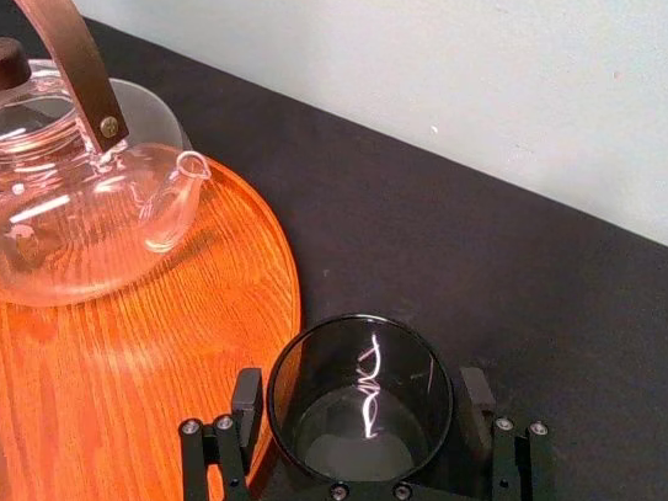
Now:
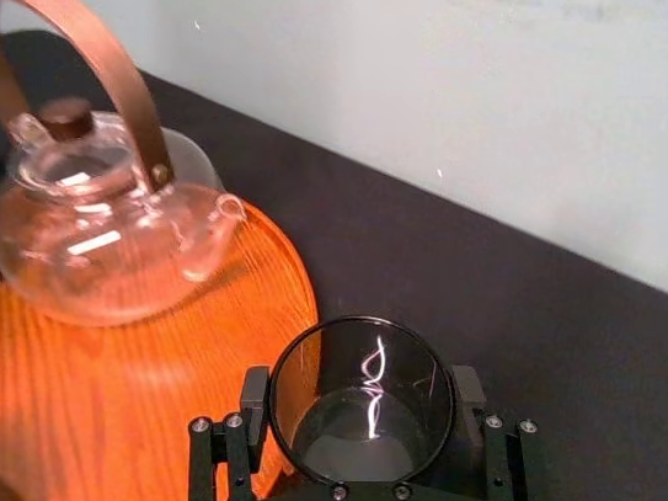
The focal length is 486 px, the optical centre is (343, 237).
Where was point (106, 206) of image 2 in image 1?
[49, 166]
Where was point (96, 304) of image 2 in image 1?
[47, 281]
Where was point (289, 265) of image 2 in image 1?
[268, 233]
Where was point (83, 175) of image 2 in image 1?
[19, 131]
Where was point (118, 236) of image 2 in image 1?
[65, 201]
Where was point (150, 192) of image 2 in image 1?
[98, 149]
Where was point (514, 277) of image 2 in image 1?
[516, 242]
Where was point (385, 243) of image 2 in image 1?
[374, 206]
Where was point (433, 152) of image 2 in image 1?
[425, 105]
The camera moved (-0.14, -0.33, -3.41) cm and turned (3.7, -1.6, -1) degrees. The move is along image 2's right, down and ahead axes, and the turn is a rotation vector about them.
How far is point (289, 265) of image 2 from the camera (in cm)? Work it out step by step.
In image 1: (268, 233)
Lens distortion: small
Without the rotation = (268, 233) rotated by (-3.7, 1.6, 1) degrees = (282, 263)
Disparity in x = 282 - 289 = -7 px, too small to triangulate
Depth by eye ~ 33.9 cm
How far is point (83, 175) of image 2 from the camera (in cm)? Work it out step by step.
In image 1: (19, 131)
Lens distortion: small
Without the rotation = (19, 131) rotated by (-3.7, 1.6, 1) degrees = (44, 160)
Disparity in x = 44 - 83 = -39 px
Pixels from centre = 44 - 343 = -299 px
Depth = (focal length * move right - pixels from centre * move ahead) / disparity = (486 * (-0.14) - (-299) * (-3.41)) / (-39) = (-68.04 - 1019.59) / (-39) = -1087.63 / (-39) = 27.9 cm
